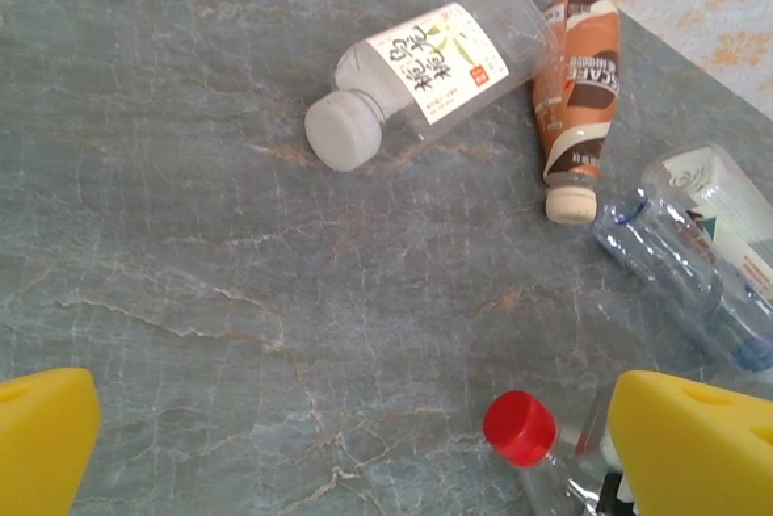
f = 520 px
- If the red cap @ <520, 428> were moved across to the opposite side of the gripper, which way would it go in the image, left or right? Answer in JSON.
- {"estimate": "left"}
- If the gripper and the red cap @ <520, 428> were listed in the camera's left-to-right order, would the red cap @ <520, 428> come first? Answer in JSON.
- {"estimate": "no"}
